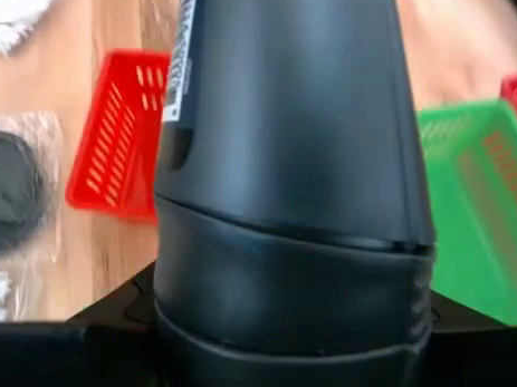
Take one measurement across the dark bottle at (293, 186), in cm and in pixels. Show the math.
Physical span ≈ 4.3 cm
Opposite edges: (155, 186), (425, 186)
Apparent span = 425 − 155 = 270 px
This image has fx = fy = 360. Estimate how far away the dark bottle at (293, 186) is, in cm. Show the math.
Distance from the camera = focal length × physical span / apparent span = 360 × 4.3 / 270 = 5.7 cm
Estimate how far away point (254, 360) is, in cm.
5.6
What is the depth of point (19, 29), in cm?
30.4
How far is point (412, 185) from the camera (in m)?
0.053
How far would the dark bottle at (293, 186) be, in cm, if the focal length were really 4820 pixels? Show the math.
Distance from the camera = focal length × physical span / apparent span = 4820 × 4.3 / 270 = 76.8 cm
